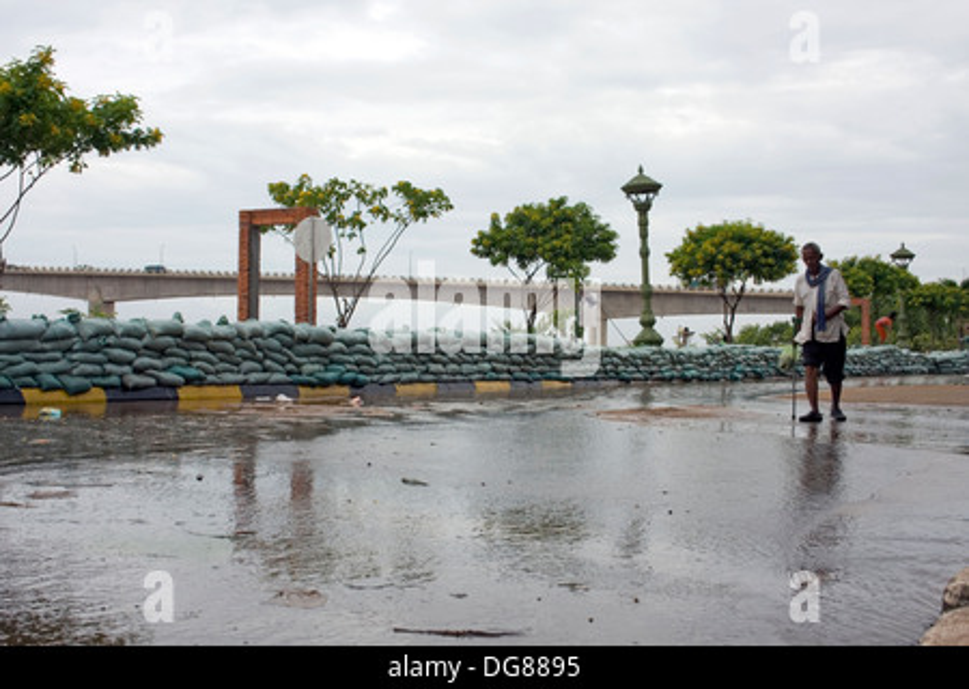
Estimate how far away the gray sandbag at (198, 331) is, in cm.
1187.5
